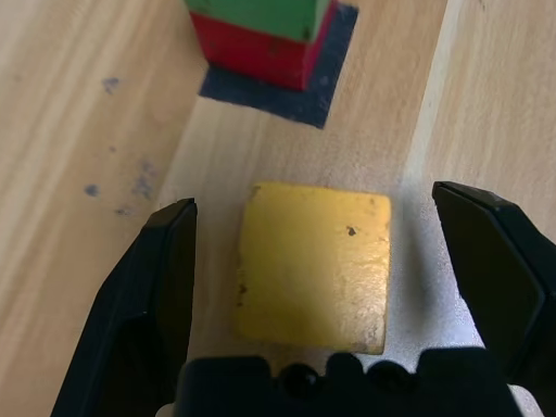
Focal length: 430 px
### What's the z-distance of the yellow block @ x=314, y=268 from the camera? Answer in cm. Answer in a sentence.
Along the camera's viewing axis, the yellow block @ x=314, y=268 is 10.5 cm out.

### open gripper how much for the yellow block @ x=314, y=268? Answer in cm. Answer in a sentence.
The real-world width of the yellow block @ x=314, y=268 is close to 3.7 cm.

